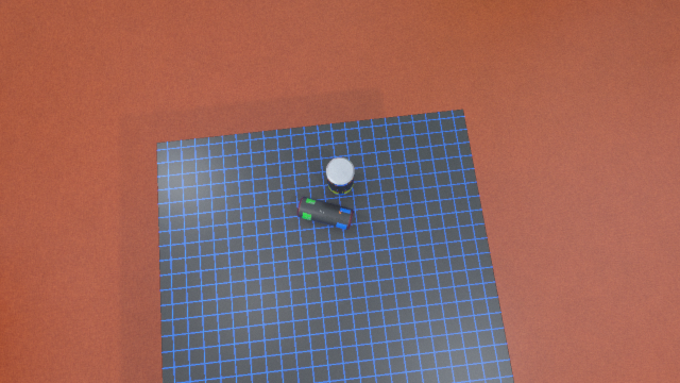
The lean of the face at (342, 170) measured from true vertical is 90°.
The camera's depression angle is 77°.
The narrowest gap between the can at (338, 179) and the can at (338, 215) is 3 centimetres.
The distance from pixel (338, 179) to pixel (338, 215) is 10 centimetres.
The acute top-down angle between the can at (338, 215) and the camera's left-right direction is 15°.
